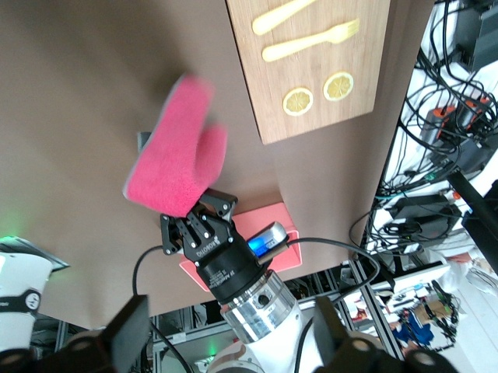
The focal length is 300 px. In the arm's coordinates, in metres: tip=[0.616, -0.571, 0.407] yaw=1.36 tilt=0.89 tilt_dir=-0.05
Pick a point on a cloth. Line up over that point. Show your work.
Cloth: at (179, 151)
Spot straight below the gripper: above the picture
Error right in the picture ≈ -0.028 m
Error up in the picture ≈ -0.073 m
Picture right, in the arm's axes = (cos(yaw), sin(yaw)) = (cos(1.36), sin(1.36)) = (0.209, 0.978)
Picture up, in the arm's axes = (-sin(yaw), cos(yaw)) = (-0.978, 0.209)
Move = error right * picture right + error up * picture up = -0.028 * (0.209, 0.978) + (-0.073) * (-0.978, 0.209) = (0.066, -0.043) m
New position = tip + move = (0.616, -0.571) + (0.066, -0.043) = (0.682, -0.614) m
Distance to move = sqrt(0.066^2 + (-0.043)^2) = 0.079 m
Already lined up (within 0.02 m)? 0.079 >= 0.02, so no
